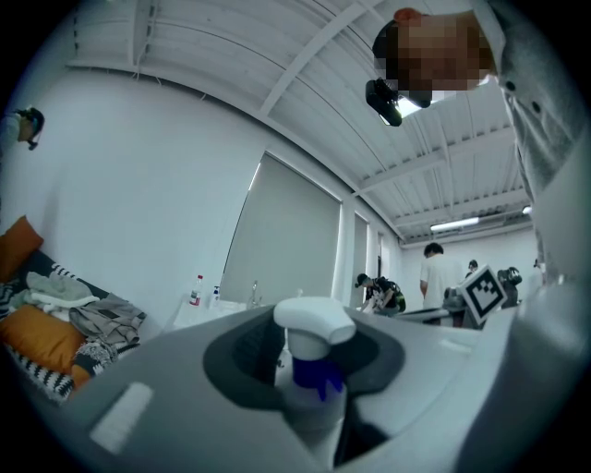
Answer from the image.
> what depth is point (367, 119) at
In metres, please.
1.267 metres
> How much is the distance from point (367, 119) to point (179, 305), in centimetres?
256.4 centimetres
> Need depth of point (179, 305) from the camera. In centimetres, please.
75.5 centimetres
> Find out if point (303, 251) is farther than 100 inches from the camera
nope
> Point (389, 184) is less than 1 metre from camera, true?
nope
